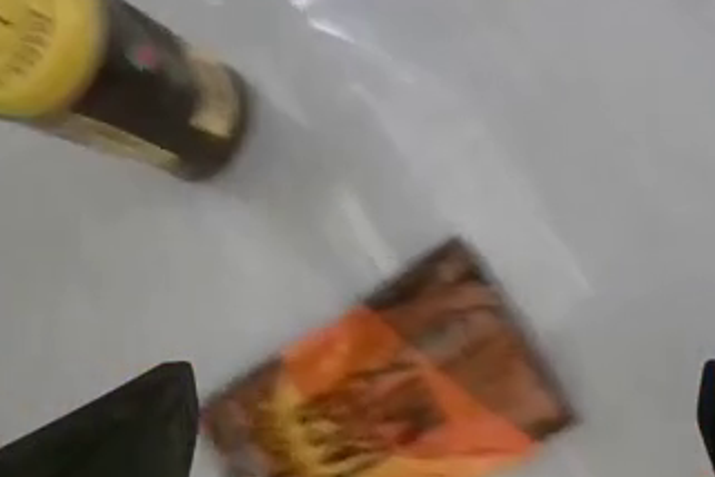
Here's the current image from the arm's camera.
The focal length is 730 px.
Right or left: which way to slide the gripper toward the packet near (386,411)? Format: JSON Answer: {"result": "left"}
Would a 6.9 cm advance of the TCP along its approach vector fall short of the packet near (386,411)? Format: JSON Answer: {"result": true}
